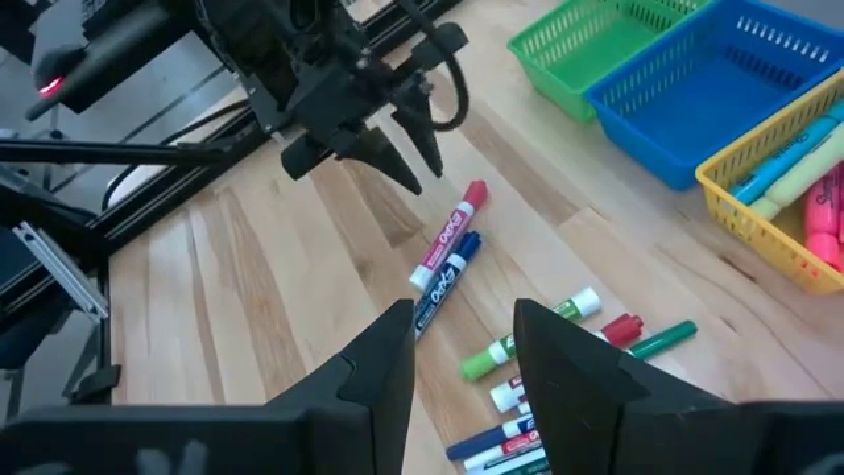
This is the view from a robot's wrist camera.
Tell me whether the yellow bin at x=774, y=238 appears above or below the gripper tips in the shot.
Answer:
above
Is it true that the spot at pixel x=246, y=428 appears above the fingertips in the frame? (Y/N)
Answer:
N
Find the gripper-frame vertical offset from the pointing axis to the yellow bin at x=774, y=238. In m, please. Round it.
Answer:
down: 0.04 m
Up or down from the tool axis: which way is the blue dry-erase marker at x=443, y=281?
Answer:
down
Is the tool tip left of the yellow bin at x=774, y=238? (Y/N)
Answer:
Y
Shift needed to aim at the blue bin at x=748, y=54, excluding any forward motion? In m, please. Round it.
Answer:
right: 0.27 m / up: 0.08 m
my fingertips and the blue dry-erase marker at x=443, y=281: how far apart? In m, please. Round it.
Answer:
0.27 m
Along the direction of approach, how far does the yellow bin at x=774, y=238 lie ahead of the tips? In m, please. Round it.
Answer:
0.15 m
